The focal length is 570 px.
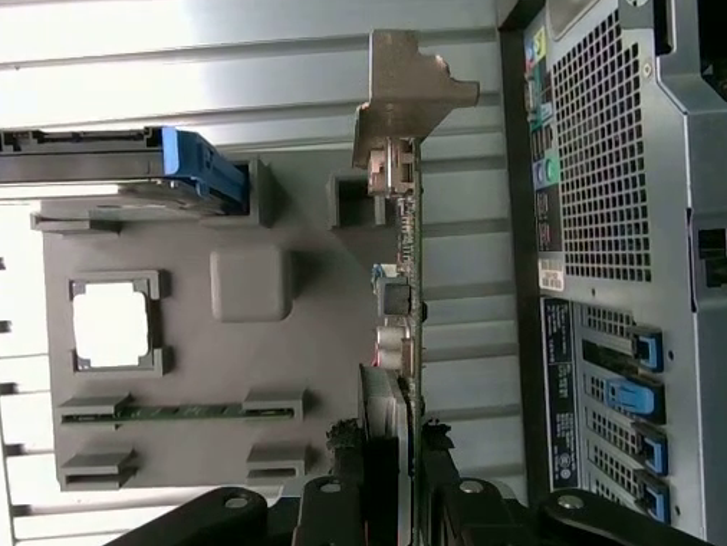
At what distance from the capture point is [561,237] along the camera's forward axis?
306 millimetres

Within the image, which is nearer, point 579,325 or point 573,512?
point 573,512

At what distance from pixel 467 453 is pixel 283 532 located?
0.28 meters

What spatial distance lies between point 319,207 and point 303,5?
0.13 metres

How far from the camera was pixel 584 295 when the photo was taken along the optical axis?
28.1 cm

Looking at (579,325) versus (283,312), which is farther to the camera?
(579,325)

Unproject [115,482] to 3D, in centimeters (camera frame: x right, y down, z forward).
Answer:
(-14.5, 12.2, 32.5)

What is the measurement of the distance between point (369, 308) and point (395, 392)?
0.677 feet

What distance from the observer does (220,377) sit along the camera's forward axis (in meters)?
0.35

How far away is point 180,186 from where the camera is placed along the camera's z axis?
8.35 inches

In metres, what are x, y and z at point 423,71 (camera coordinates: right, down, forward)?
(0.013, -0.044, 0.123)

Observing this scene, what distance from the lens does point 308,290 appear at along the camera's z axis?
0.35 metres

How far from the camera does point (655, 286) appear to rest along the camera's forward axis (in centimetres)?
21.5

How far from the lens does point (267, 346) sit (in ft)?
1.15

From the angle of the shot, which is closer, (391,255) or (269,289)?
(269,289)

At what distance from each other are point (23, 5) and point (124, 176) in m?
0.23

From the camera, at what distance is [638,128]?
0.22 m

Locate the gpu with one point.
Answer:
[403, 288]
